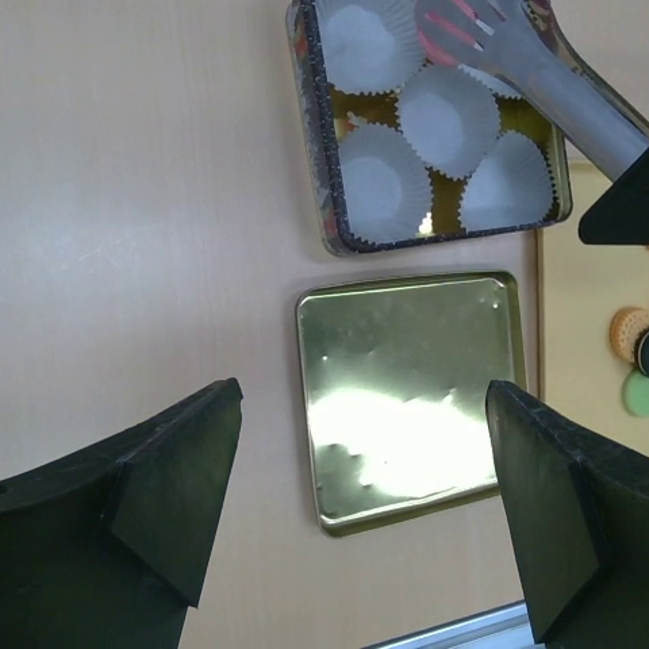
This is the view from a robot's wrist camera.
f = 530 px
Suppose a fan blew on the orange cookie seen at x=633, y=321 from the side that faces away from the centre of the picture. Which way would it get pushed, left or right?
(A) right (B) left
B
Which direction of camera yaw, left or right, would bring the orange cookie closer to the middle of the image?
(A) left (B) right
B
